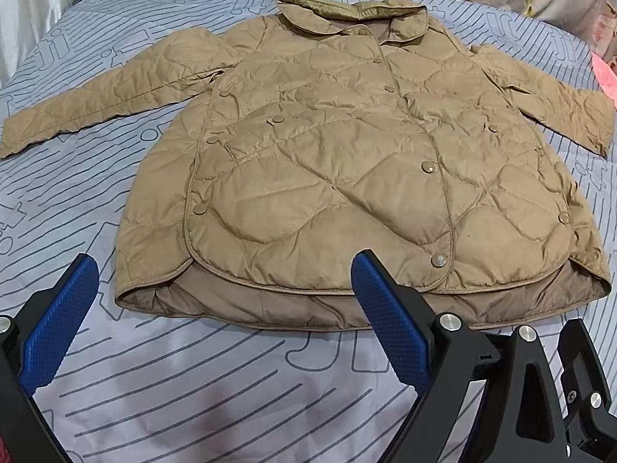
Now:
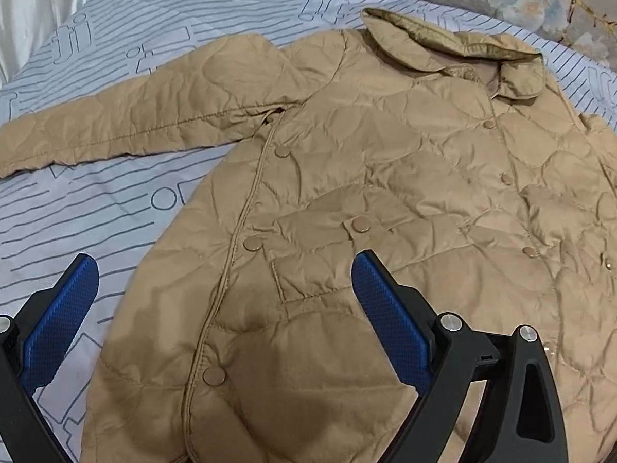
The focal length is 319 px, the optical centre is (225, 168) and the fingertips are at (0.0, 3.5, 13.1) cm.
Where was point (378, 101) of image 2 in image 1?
[289, 58]
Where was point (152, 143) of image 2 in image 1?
[134, 106]
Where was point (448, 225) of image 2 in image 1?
[336, 111]
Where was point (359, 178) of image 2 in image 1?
[276, 98]
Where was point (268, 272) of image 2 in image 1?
[223, 150]
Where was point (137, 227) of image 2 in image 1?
[133, 153]
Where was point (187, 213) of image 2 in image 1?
[166, 135]
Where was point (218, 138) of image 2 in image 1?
[180, 96]
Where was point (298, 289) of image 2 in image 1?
[242, 151]
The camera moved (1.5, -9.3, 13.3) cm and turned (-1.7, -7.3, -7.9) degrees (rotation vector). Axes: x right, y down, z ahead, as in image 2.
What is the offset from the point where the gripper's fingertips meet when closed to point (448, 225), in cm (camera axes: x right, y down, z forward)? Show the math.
In image 1: (336, 111)
Lens distortion: too large to triangulate
Depth by eye ≈ 18.3 cm
Right of the camera ≈ 15.7 cm
Down from the camera ≈ 4.0 cm
From the fingertips = (right, down, depth) − fingertips = (15.7, 4.0, 18.3) − (0.0, 3.5, 13.1) = (15.7, 0.5, 5.2) cm
Between the fingers? no
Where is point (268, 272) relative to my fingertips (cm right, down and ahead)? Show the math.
In image 1: (223, 150)
Lens distortion: small
Without the rotation = (223, 150) rotated by (1.7, 7.3, 7.9) degrees = (267, 143)
Parallax in y = 143 − 272 = -129 px
Pixels from centre = 143 − 168 = -25 px
Depth = (focal length × move down − pixels from centre × move ahead) ÷ parallax = (319 × (-9.3) − (-25) × 13.3) ÷ (-129) = (-2966.7 − (-332.5)) ÷ (-129) = -2634.2 ÷ (-129) = 20.4 cm
Right of the camera ≈ 2.8 cm
Down from the camera ≈ 7.0 cm
From the fingertips = (right, down, depth) − fingertips = (2.8, 7.0, 20.4) − (0.0, 3.5, 13.1) = (2.8, 3.5, 7.3) cm
Between the fingers? no
